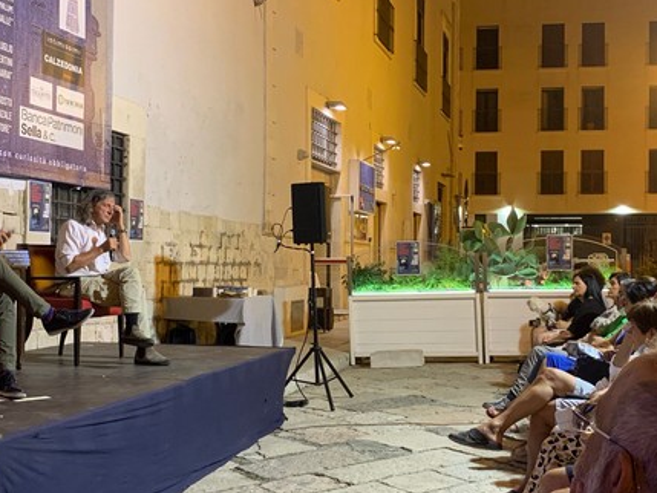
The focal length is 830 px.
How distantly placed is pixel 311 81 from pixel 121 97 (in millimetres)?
5437

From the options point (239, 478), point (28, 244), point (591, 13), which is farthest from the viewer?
point (591, 13)

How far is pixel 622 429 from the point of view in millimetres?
1023

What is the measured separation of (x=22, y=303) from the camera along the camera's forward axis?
3951 mm

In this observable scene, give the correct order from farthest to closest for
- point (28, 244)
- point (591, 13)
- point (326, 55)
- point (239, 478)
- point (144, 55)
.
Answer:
point (591, 13) → point (326, 55) → point (144, 55) → point (28, 244) → point (239, 478)

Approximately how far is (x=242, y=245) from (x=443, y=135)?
52.2 feet

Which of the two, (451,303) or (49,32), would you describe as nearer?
(49,32)

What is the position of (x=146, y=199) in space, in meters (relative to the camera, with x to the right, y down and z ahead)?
(-1.56, -0.40, 7.15)

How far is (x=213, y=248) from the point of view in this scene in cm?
858

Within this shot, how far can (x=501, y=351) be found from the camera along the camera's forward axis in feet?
29.0

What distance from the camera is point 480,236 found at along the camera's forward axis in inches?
391

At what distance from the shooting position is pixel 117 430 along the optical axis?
344 centimetres

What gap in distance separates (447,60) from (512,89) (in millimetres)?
5163

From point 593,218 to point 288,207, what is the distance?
2016cm

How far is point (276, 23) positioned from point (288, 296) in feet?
11.4

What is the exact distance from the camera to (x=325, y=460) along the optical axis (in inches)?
180

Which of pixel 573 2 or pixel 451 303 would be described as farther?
pixel 573 2

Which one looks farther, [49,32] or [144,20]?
[144,20]

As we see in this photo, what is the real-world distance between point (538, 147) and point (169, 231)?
2317 cm

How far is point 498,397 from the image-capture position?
6.61 meters

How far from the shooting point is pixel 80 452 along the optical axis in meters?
3.21

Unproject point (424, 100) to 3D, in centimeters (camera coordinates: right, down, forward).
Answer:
(245, -371, 2098)

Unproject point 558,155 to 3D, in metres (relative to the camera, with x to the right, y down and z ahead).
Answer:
(7.99, -3.17, 28.62)
